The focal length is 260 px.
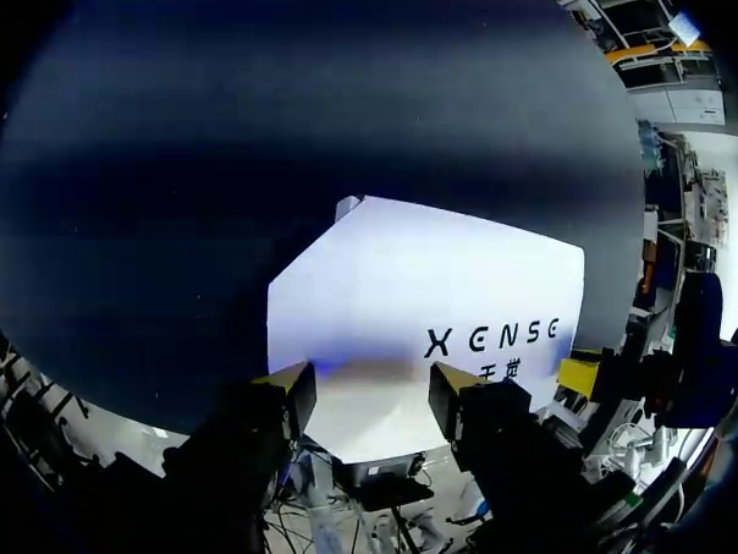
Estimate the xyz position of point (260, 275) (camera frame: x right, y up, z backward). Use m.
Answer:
(-0.061, 0.001, -0.137)

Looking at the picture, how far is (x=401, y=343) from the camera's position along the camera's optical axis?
0.113 meters

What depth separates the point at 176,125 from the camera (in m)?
0.102

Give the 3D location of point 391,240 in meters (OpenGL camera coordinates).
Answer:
(0.010, 0.016, -0.109)

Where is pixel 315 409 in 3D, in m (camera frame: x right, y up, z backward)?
(-0.025, -0.062, -0.108)

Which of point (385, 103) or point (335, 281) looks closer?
point (335, 281)

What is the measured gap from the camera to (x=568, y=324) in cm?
16.0

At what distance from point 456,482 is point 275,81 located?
2458 millimetres

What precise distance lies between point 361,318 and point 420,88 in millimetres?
152

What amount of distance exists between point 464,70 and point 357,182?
0.438ft

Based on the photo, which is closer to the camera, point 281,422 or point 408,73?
point 281,422

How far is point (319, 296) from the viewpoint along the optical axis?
0.104 m

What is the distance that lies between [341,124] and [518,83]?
0.589ft

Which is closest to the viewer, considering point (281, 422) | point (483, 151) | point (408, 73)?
point (281, 422)

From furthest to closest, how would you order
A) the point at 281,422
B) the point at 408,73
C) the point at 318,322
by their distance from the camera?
the point at 408,73 > the point at 318,322 > the point at 281,422

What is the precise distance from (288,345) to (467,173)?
15.4cm

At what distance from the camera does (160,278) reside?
118mm

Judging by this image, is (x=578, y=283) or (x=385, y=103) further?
(x=578, y=283)

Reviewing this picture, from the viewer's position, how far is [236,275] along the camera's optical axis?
132 mm

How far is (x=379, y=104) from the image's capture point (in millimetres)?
134

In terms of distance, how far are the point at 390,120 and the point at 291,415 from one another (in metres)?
0.162

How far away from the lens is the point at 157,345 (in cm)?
12.3

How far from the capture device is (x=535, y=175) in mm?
179
